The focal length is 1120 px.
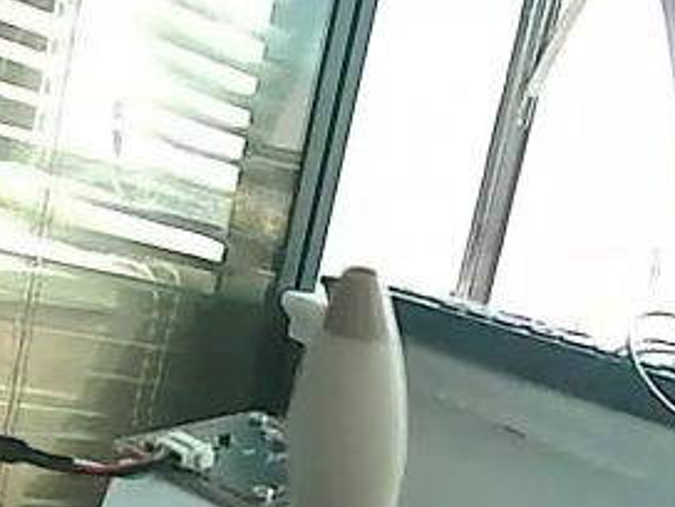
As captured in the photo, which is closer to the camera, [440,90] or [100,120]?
[100,120]

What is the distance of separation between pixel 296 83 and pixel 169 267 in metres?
0.16

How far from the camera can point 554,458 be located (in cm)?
62.8

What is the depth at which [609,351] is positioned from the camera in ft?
1.79

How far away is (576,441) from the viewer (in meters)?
0.58

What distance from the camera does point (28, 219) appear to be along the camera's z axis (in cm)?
71.8

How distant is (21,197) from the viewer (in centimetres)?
71.3

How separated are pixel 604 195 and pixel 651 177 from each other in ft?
0.21

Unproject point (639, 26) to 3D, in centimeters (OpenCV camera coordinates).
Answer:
(26.5, -19.8, 99.8)

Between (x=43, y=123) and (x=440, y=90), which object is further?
(x=440, y=90)

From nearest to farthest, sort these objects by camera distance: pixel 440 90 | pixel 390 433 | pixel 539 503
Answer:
pixel 390 433 → pixel 539 503 → pixel 440 90

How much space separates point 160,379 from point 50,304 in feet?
0.33

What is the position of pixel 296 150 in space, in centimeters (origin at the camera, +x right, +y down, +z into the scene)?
(-2.9, -7.4, 82.9)

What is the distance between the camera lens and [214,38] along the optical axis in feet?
2.54

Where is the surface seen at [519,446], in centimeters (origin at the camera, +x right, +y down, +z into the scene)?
(10.8, 11.4, 65.1)

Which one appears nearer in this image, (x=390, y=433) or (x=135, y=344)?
(x=390, y=433)

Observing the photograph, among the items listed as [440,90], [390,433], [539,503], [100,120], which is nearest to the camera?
[390,433]

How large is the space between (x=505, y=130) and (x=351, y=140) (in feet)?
0.53

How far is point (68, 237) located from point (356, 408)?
0.65 meters

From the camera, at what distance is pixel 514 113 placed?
93.1cm

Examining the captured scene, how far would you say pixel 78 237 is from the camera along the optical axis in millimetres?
740

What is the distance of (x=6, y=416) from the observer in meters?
0.73

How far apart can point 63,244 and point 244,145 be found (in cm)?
14.8
